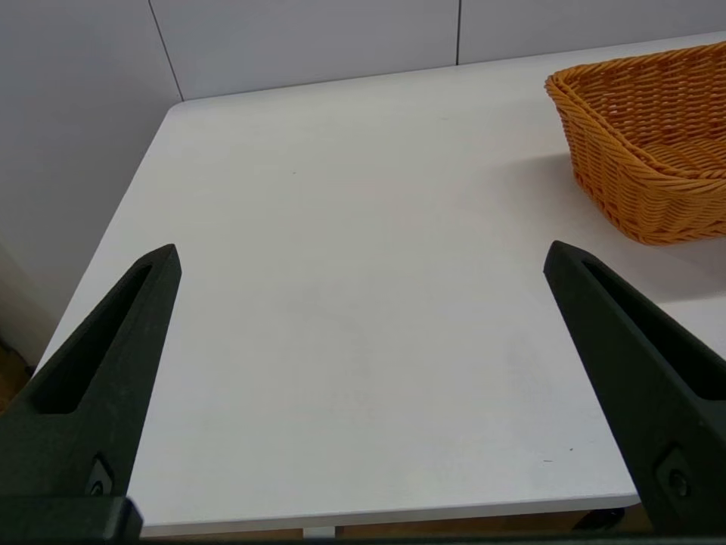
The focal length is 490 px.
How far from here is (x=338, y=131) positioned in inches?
22.96

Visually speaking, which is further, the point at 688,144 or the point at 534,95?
the point at 534,95

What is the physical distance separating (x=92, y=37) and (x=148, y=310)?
68.2cm

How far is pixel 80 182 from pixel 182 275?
1.566 feet

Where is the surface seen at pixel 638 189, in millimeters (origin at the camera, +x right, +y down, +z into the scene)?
(197, -59, 361)

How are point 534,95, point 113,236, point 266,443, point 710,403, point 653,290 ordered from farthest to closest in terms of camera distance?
point 534,95 → point 113,236 → point 653,290 → point 266,443 → point 710,403

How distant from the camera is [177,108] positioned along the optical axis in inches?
25.97

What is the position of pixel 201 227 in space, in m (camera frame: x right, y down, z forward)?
(-0.158, -0.044, 0.469)

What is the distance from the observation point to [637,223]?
0.393m

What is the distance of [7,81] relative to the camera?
641 mm

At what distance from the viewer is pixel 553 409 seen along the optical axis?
313 millimetres

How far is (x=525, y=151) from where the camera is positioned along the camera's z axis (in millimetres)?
527

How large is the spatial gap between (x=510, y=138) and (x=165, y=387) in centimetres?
43.2

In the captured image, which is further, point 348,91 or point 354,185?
point 348,91

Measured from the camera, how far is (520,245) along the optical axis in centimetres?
42.4

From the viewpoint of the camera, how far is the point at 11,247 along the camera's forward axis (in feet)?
2.769

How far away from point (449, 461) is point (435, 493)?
0.022m

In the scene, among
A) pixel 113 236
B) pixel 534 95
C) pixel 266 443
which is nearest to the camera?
pixel 266 443

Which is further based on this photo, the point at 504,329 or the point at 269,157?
the point at 269,157

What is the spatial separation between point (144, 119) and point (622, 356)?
749 mm

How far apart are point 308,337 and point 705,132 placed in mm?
461

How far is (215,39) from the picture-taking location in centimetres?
63.2

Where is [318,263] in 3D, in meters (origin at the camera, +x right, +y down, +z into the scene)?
(-0.039, -0.008, 0.423)
